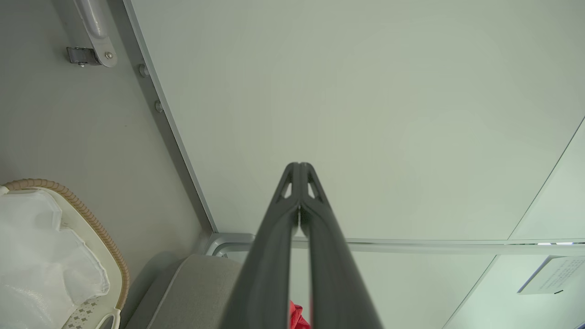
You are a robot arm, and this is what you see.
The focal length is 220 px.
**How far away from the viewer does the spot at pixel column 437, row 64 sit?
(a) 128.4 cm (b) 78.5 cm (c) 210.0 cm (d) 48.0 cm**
(d)

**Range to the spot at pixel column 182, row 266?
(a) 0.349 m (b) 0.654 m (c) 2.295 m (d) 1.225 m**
(b)

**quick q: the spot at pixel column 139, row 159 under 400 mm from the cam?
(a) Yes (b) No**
(b)

